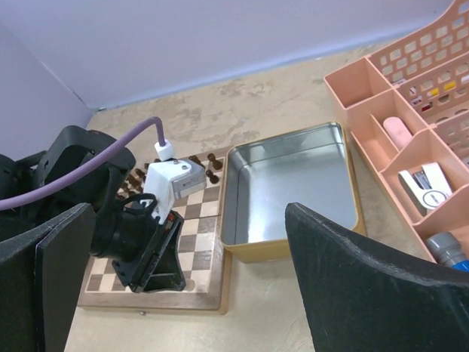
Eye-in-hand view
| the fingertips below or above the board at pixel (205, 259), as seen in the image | above |
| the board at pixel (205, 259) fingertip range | 0.35 m |
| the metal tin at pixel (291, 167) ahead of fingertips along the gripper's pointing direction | 0.26 m |
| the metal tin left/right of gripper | right |
